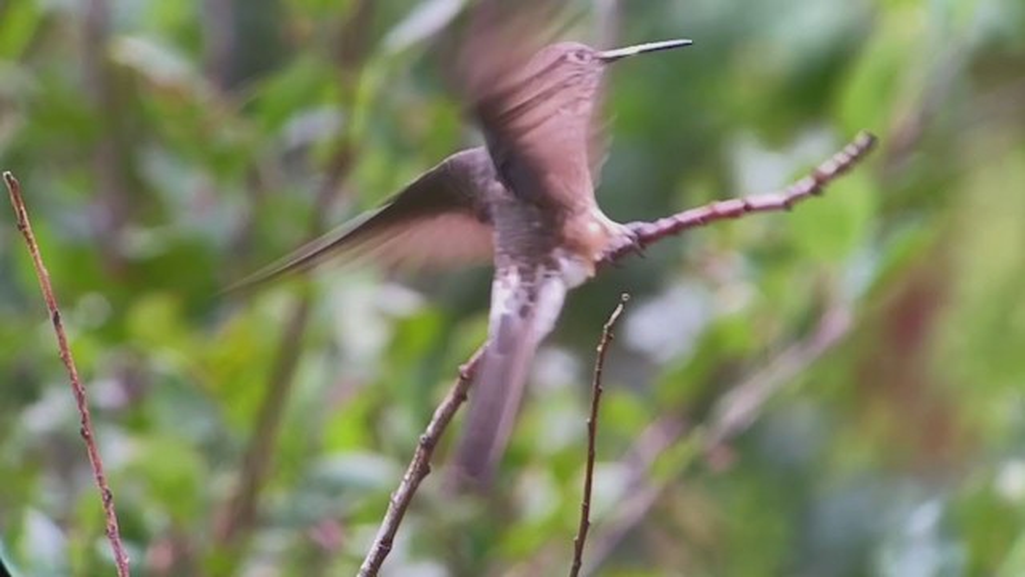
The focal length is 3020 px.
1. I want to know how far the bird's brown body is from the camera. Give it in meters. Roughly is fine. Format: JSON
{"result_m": 1.18}
